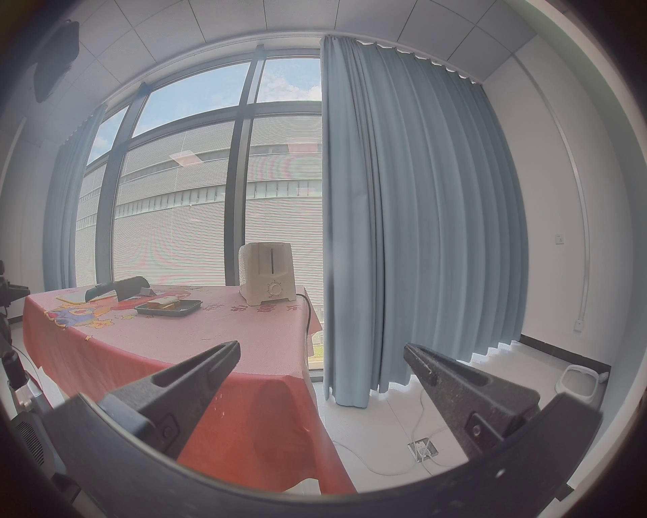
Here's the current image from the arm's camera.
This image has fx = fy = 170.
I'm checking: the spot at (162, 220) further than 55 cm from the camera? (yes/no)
Yes
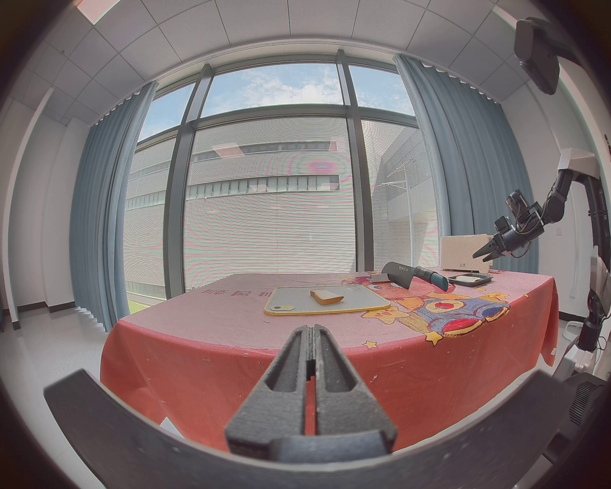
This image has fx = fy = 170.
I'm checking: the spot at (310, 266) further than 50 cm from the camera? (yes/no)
Yes
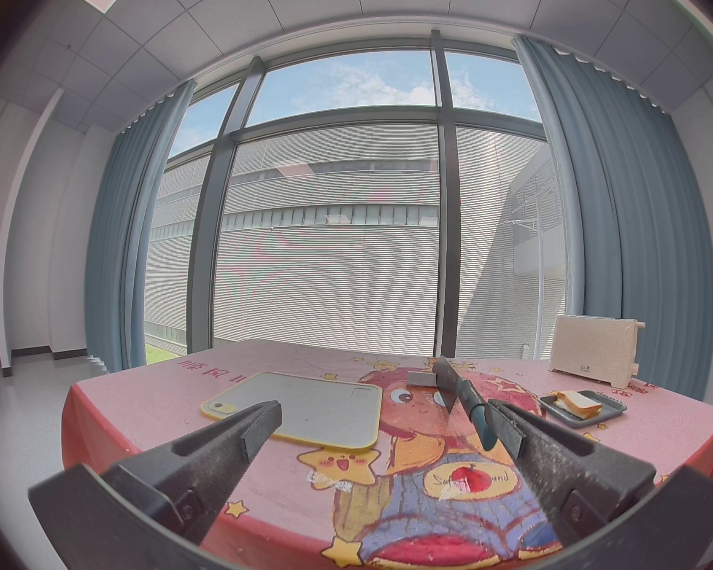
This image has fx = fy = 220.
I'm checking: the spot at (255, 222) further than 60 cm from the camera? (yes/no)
Yes
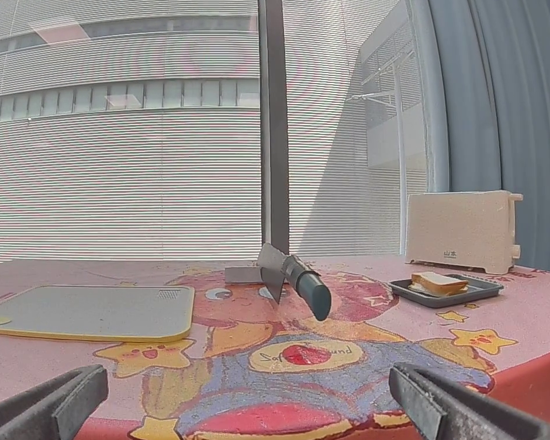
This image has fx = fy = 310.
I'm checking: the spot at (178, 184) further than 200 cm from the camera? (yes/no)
No
